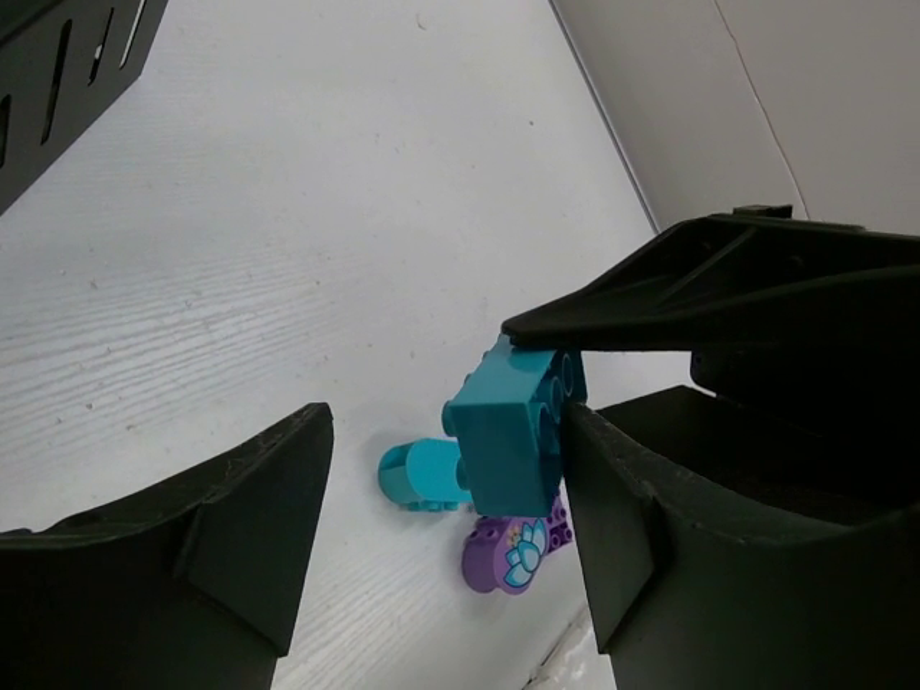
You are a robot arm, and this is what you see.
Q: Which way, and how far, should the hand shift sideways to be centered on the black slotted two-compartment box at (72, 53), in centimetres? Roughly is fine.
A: Looks like 15 cm to the left.
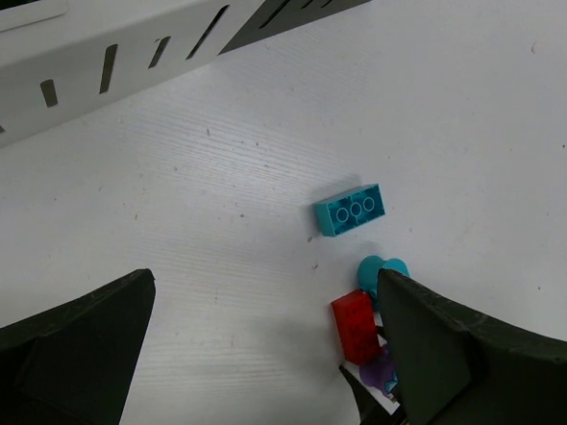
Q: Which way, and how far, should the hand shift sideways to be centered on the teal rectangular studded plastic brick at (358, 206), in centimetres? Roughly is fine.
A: Looks like 8 cm to the right.
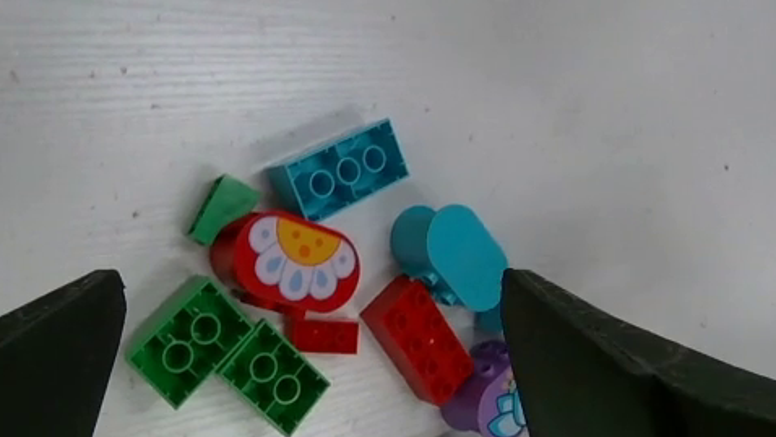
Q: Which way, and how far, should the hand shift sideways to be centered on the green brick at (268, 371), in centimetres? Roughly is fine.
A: Looks like 2 cm to the left.
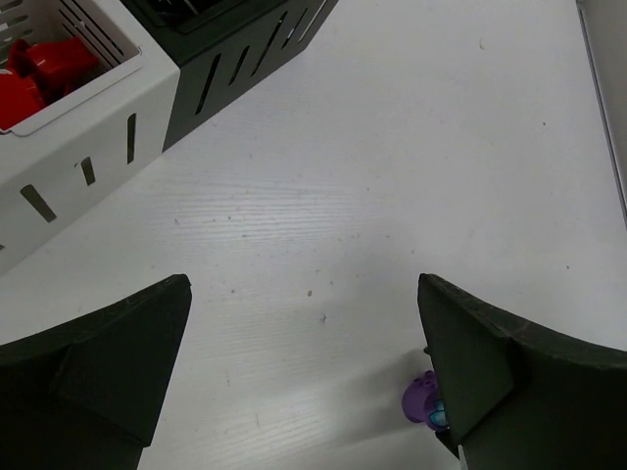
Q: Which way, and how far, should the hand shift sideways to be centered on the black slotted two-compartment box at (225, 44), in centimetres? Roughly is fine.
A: Looks like 5 cm to the left.
